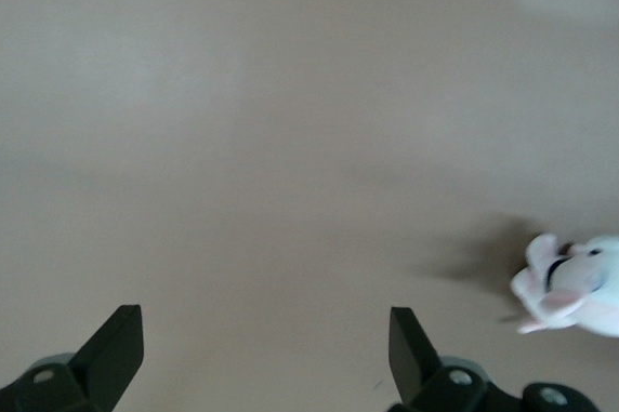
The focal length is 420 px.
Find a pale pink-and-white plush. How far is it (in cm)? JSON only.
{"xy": [583, 286], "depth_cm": 45.1}
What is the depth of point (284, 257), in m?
0.600
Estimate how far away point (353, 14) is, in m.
0.559
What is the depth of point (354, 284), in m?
0.604
